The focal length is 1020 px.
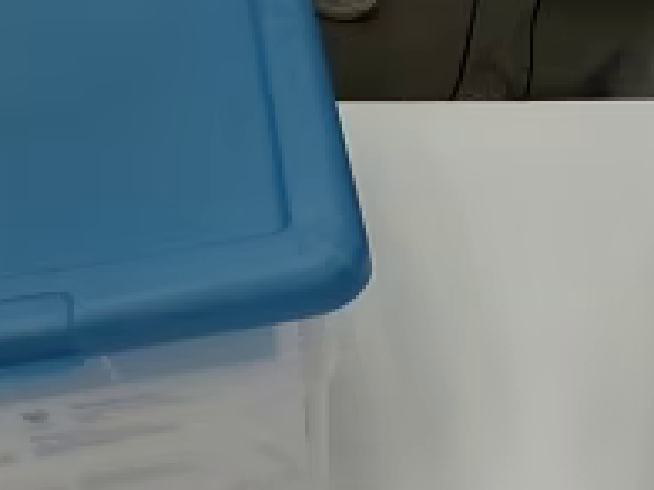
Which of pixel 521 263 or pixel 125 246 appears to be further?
pixel 521 263

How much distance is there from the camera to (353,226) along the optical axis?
39.4 cm

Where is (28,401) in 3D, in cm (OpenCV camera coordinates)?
(-11.7, 6.2, 40.4)

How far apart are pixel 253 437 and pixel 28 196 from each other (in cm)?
14.5

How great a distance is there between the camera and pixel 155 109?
0.482 m

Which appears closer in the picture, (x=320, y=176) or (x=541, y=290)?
(x=320, y=176)

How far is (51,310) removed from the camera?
37.0cm

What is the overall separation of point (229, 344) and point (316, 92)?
125 millimetres

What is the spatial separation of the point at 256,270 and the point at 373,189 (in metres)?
0.345

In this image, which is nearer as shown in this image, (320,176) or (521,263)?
(320,176)

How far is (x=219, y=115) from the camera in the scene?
1.545 ft

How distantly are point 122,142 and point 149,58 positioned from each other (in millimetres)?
62

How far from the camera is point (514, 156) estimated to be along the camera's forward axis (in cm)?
72.8

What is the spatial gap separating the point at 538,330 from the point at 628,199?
13.9 cm

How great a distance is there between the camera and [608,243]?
65.4cm

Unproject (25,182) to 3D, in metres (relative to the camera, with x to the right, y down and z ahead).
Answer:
(-0.133, -0.027, 0.456)

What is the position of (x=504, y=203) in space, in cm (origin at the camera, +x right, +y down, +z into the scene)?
(12.1, -2.9, 69.1)

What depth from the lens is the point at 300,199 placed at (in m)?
0.406

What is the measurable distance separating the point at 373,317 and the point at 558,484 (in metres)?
0.157

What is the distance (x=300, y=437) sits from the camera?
18.37 inches

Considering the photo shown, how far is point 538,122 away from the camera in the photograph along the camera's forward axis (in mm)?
754
